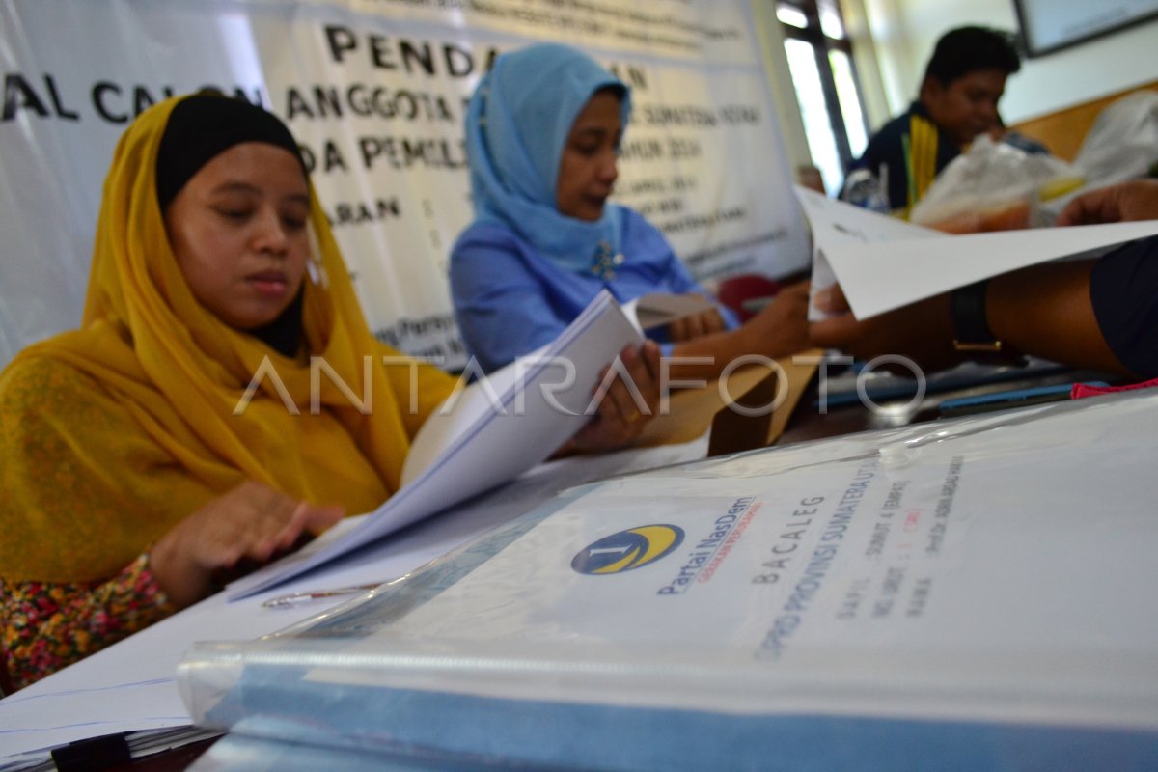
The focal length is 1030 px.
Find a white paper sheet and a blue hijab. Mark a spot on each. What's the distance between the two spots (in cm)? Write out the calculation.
White paper sheet: pixel (487, 436), depth ≈ 68.5 cm
Blue hijab: pixel (534, 150), depth ≈ 146.2 cm
Gap across the image ≈ 37.0 cm
Depth gap = 146.2 − 68.5 = 77.7 cm
Total distance = √(gap across the image² + depth gap²) = √(37.0² + 77.7²) = 86.1 cm
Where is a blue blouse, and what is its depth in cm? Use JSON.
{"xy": [545, 289], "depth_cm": 143.0}
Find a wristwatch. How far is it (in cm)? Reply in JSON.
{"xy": [972, 319], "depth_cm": 73.7}
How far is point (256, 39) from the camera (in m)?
1.412
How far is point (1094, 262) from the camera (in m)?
0.660
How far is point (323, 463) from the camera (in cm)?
97.8
